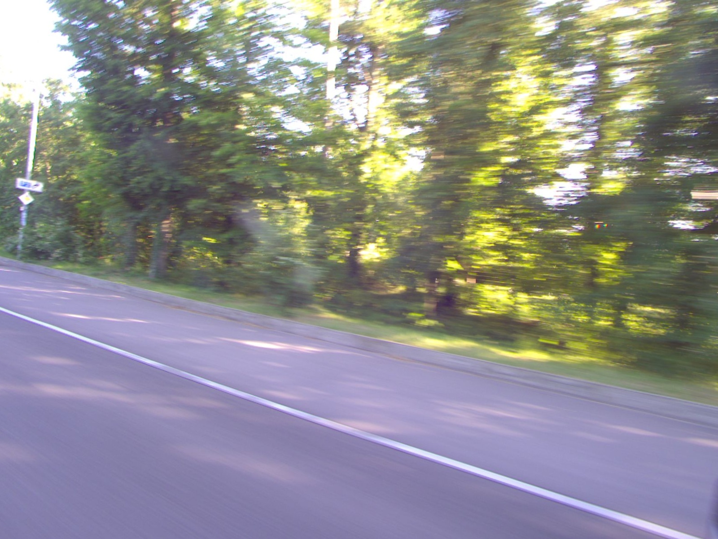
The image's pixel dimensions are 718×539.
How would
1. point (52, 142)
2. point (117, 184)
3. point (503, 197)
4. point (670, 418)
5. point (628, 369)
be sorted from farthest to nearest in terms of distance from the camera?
point (52, 142), point (117, 184), point (503, 197), point (628, 369), point (670, 418)

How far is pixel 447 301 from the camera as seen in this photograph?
64.2 feet

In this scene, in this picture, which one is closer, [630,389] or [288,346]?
[630,389]

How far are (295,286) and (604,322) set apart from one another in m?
7.59

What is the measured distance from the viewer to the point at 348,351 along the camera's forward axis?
956 cm

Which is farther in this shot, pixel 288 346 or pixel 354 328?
pixel 354 328

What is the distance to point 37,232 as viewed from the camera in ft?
66.3

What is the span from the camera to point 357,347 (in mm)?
10123

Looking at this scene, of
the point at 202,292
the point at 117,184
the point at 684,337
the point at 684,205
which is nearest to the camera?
the point at 684,205

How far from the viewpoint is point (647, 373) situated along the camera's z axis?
8502 millimetres

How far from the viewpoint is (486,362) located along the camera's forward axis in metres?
8.63

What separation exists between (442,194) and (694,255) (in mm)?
5408

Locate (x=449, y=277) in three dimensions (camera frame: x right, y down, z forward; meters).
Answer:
(3.99, 0.34, 19.47)

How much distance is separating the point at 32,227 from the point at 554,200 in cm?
2596

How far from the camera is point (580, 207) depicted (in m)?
10.4

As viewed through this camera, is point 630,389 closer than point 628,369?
Yes

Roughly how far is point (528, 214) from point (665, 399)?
510cm

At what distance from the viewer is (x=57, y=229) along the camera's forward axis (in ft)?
66.3

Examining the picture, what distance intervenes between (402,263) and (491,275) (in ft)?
30.0

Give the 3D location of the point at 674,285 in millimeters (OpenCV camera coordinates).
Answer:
(5826, 285, 8207)

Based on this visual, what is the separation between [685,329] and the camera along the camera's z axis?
8563 millimetres

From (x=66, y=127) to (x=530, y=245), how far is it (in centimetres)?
2559

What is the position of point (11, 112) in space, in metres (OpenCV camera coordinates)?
(-19.29, -8.33, 24.71)
